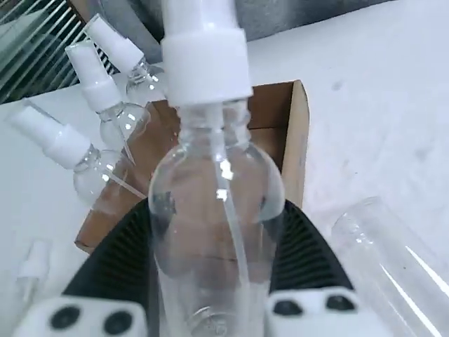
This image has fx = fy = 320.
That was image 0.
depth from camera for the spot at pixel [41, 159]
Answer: Roughly 16.9 inches.
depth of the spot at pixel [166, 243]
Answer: Roughly 4.2 inches.
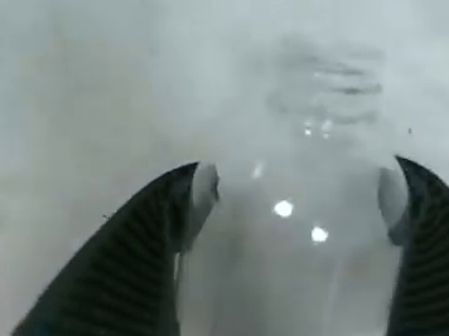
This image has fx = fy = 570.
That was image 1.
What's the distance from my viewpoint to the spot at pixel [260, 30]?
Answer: Roughly 4.9 inches.
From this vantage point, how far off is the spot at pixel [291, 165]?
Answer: Roughly 5.2 inches.
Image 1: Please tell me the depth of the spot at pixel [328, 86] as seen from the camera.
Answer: Roughly 4.8 inches.
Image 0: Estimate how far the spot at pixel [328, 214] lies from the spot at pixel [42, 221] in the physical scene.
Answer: Roughly 11.8 inches.
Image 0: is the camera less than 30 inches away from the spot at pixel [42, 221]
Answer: Yes.
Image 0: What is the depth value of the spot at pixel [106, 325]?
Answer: Roughly 2.8 inches.
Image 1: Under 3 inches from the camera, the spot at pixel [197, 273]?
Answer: No.
